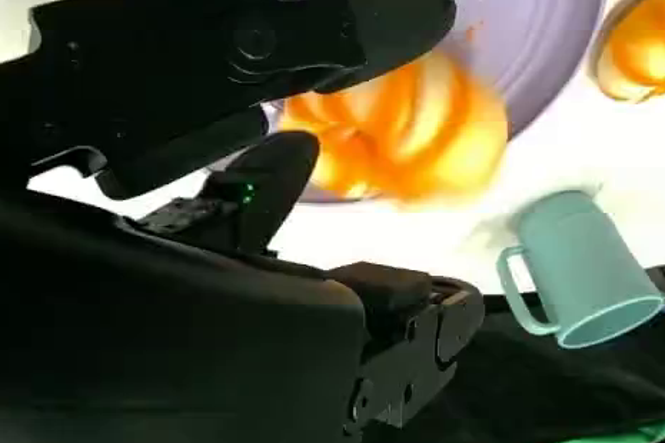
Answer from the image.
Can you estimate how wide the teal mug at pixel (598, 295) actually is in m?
roughly 0.094 m
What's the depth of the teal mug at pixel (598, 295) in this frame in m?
Its depth is about 0.373 m.
